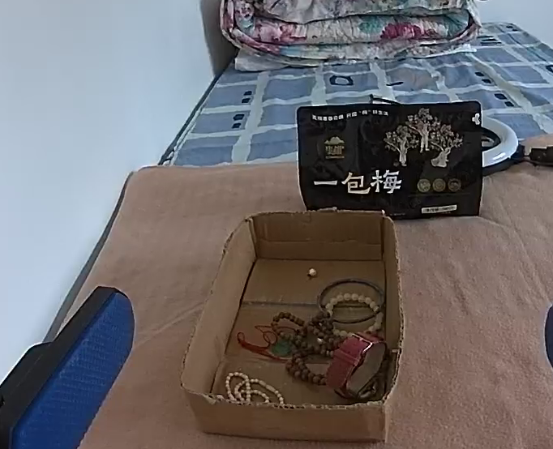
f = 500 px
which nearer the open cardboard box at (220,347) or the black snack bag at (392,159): open cardboard box
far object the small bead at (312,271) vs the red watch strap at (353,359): small bead
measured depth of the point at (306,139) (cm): 63
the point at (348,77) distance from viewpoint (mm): 1210
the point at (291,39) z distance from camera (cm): 127
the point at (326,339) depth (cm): 47
